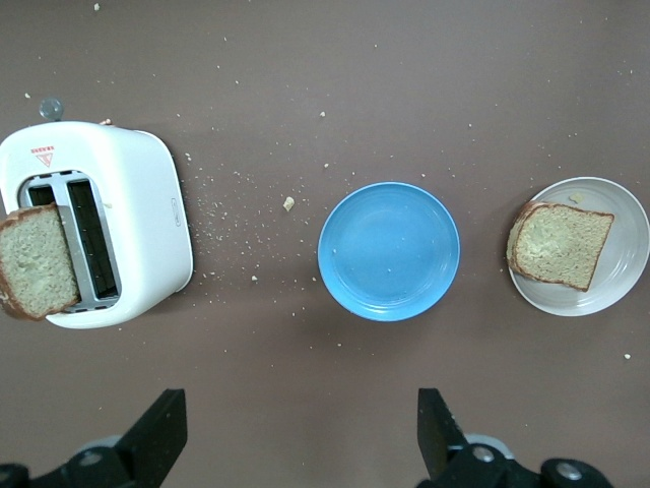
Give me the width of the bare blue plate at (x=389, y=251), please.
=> 19.8 centimetres
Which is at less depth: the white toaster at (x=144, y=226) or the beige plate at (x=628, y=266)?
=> the white toaster
